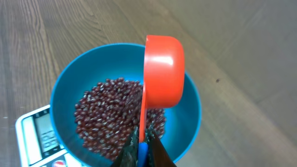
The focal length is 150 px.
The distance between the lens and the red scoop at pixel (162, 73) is 0.105 metres.
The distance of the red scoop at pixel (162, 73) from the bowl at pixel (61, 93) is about 0.125 metres.
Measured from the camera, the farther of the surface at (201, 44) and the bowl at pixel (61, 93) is the surface at (201, 44).
